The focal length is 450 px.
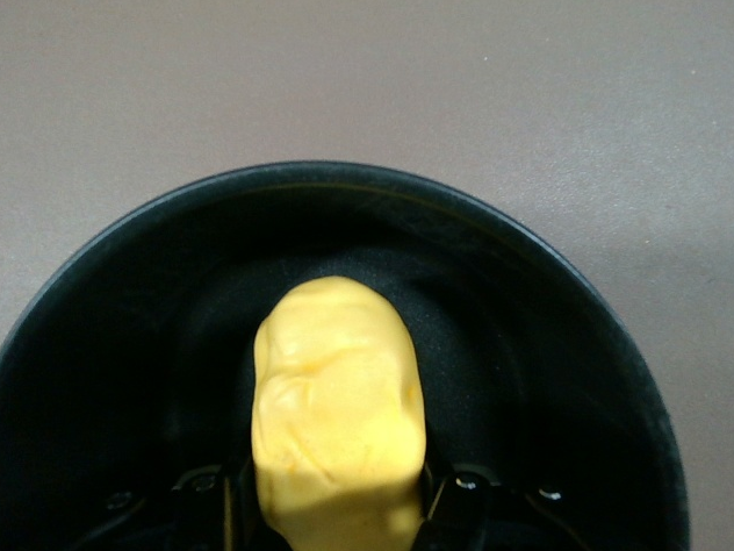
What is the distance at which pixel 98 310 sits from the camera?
0.12 m

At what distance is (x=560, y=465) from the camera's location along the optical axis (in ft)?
0.52

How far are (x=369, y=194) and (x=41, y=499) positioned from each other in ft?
0.41

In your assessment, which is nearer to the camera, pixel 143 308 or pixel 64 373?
pixel 64 373

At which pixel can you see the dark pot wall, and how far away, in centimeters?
(554,297), 10.9 centimeters

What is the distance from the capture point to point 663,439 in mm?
97

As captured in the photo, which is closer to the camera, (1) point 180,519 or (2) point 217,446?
(1) point 180,519

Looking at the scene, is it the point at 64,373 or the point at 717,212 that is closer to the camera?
the point at 64,373

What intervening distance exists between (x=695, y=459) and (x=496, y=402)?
8.5 cm

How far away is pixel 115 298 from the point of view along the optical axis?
0.13m

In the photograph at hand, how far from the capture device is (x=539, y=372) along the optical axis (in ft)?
0.55

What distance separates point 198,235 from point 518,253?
87 mm

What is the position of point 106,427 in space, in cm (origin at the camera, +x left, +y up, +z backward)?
(8.8, -5.1, -15.1)

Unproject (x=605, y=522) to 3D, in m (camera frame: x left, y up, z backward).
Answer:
(-0.051, -0.053, -0.095)

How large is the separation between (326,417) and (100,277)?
0.07 m

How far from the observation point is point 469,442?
18.2 cm

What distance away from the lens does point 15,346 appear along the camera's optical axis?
10.5 centimetres

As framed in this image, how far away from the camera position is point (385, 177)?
9.7cm

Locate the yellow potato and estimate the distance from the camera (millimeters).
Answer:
(336, 419), 115 millimeters
